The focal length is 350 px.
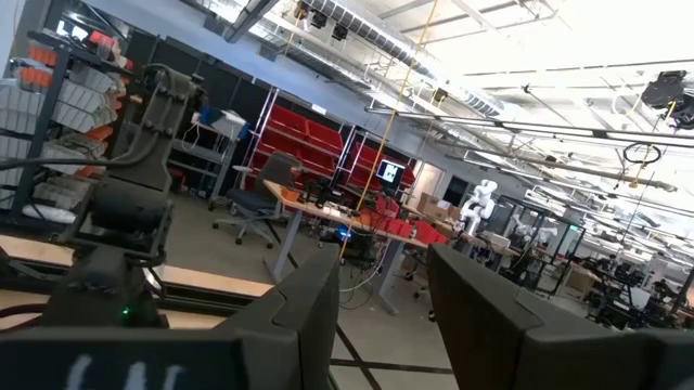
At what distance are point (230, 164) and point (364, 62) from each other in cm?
233.1

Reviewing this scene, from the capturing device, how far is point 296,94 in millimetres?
5023

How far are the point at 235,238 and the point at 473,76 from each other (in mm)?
3778

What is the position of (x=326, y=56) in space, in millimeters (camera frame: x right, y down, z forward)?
(-305, -1959, 4882)

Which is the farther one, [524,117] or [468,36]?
[524,117]

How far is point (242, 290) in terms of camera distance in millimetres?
816

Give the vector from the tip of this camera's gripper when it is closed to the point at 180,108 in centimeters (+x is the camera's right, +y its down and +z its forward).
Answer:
(-22.7, -13.2, 33.8)

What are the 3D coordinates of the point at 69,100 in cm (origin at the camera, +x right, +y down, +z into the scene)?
(-181.6, -63.0, 225.5)

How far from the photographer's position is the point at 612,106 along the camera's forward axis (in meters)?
3.964

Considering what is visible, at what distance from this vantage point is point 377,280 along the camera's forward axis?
3.794 meters

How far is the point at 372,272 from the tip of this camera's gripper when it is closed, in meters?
4.101

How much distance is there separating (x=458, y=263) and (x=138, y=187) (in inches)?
14.55

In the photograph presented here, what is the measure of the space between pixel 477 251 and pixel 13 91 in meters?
4.051

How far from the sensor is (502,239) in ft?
12.415

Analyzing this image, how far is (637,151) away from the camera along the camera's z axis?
424.6 cm

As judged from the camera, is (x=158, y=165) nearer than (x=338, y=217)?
Yes

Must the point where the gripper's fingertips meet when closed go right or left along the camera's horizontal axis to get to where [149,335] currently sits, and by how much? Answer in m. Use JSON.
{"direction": "left", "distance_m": 0.030}

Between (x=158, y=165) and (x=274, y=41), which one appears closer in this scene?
(x=158, y=165)

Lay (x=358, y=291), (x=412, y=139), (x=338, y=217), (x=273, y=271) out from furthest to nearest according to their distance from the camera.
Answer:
1. (x=412, y=139)
2. (x=358, y=291)
3. (x=273, y=271)
4. (x=338, y=217)

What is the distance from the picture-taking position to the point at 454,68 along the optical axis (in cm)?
483.3

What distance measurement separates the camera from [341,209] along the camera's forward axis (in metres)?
3.105

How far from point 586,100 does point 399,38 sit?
227.6 cm

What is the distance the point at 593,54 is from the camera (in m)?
3.380

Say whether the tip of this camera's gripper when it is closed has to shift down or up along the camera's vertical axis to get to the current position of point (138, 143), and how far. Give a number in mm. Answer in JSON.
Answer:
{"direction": "up", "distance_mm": 79}

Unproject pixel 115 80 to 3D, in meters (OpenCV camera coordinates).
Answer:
(-1.700, -0.847, 2.526)

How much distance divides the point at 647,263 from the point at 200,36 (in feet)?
21.308

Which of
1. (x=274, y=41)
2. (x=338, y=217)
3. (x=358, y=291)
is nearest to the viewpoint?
(x=338, y=217)
